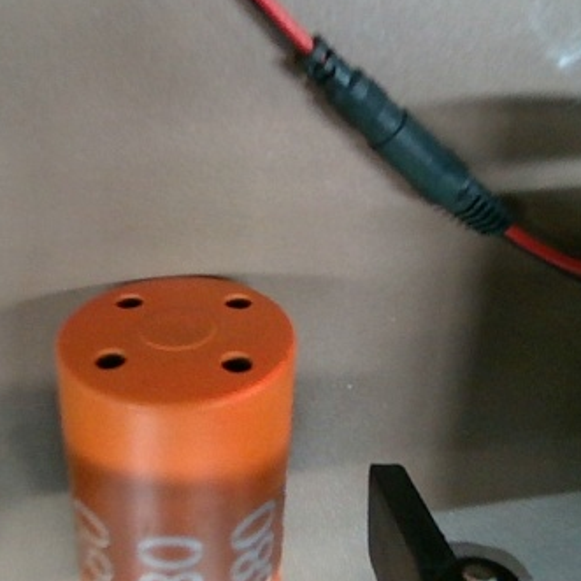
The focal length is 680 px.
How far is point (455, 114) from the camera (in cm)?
14.4
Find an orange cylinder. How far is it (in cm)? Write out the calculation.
Pixel: (176, 367)
Opposite edges: (69, 458), (286, 458)
Size in the image = 286 - 69 = 217 px
True size ~ 4.0 cm
Distance from the camera = focal length * true size / size in the image = 680 * 4.0 / 217 = 12.5 cm
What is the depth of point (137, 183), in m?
0.140
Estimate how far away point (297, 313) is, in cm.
15.8
